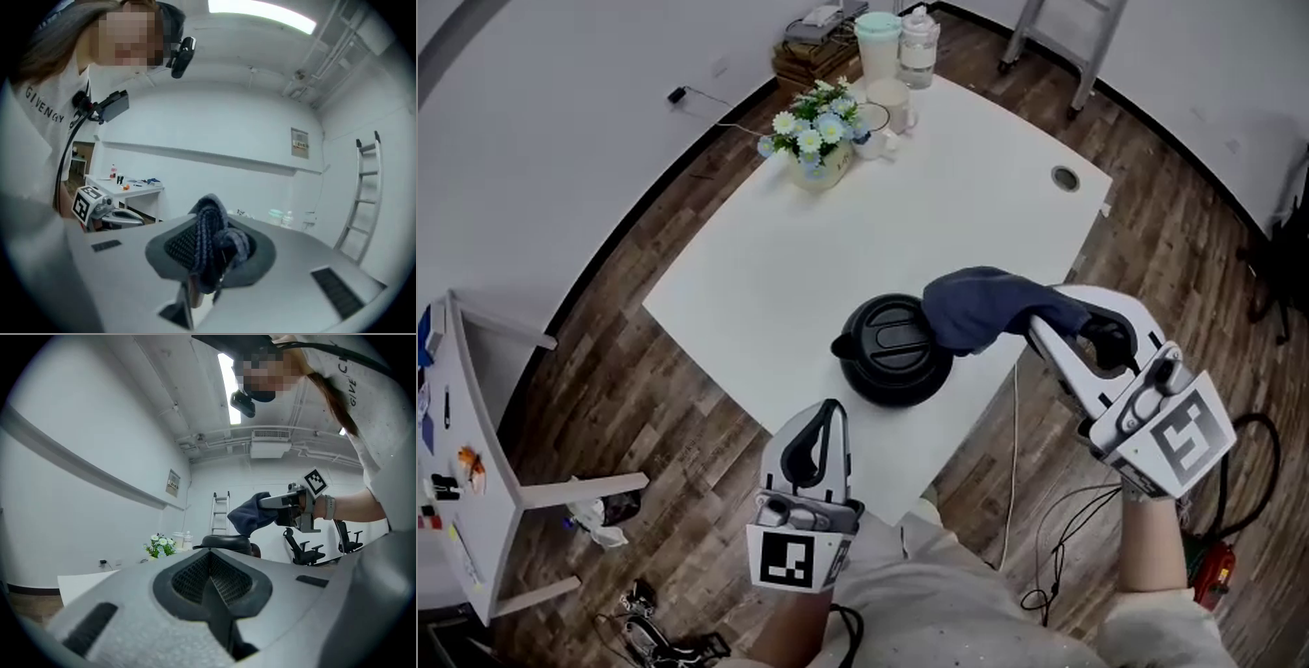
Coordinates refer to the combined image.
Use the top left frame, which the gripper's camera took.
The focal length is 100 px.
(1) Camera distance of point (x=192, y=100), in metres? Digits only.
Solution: 1.748
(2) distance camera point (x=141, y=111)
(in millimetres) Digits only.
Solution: 1886
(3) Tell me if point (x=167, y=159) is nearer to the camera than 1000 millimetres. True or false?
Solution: false
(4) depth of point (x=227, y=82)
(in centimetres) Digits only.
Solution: 172.5
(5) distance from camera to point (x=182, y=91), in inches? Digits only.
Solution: 71.3
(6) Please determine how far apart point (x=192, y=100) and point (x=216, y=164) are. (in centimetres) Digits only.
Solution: 138.5
